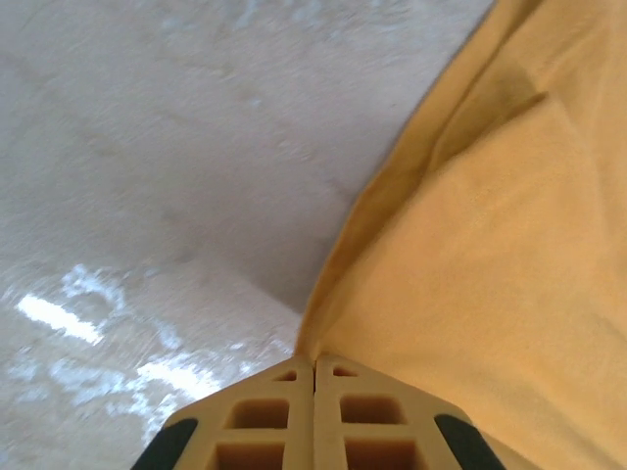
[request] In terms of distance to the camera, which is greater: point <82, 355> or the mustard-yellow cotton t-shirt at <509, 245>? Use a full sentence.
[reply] Between the mustard-yellow cotton t-shirt at <509, 245> and point <82, 355>, the one that lies farther from the camera is the mustard-yellow cotton t-shirt at <509, 245>.
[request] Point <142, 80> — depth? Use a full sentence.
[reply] Point <142, 80> appears at a camera distance of 0.11 m.
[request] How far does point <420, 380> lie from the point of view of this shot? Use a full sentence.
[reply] The distance between the lens and point <420, 380> is 0.14 m.
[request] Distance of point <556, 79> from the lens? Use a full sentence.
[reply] Point <556, 79> sits 0.14 m from the camera.
